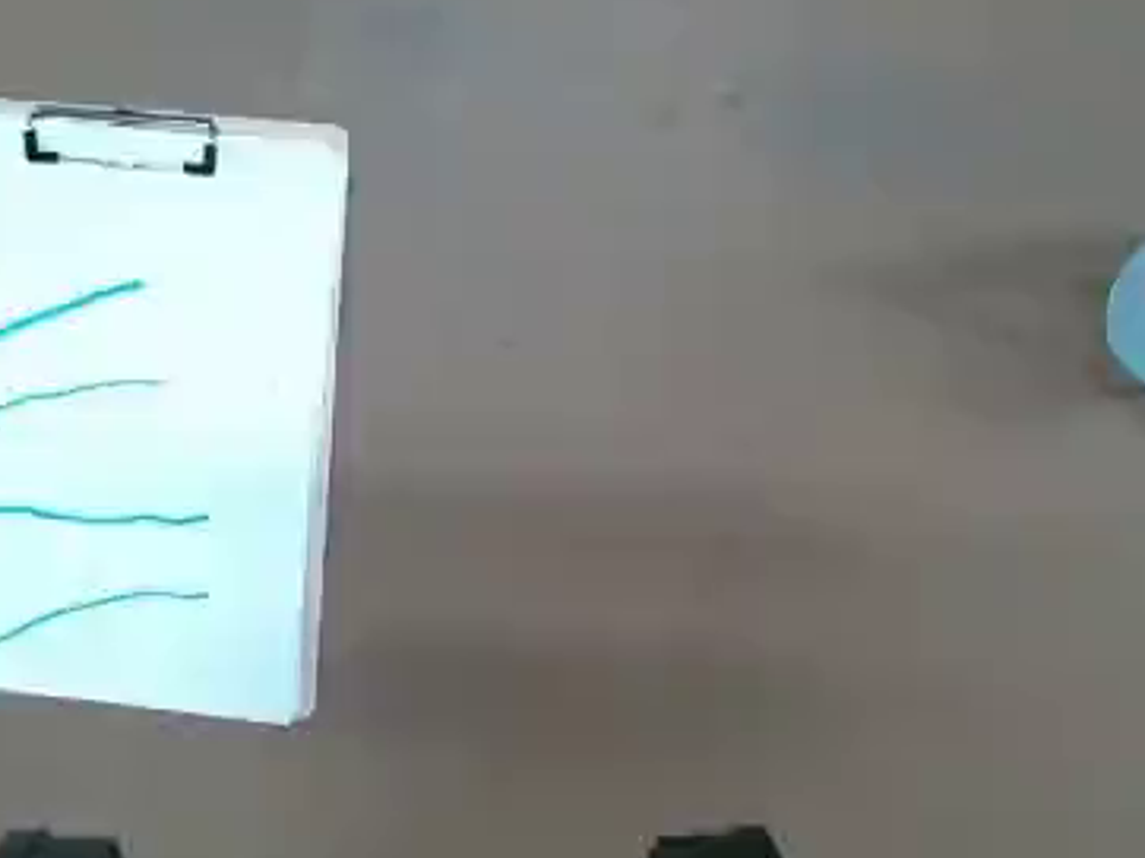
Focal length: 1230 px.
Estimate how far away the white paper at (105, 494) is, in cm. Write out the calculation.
True size: about 27.7 cm
Endpoints: (93, 697), (126, 172)
Apparent size = sqrt((126 - 93)^2 + (697 - 172)^2) = 526 px
Depth = focal length * true size / apparent size = 1230 * 27.7 / 526 = 64.8 cm
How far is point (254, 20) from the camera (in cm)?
59.1
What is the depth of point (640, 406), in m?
0.620
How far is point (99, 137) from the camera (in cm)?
60.2
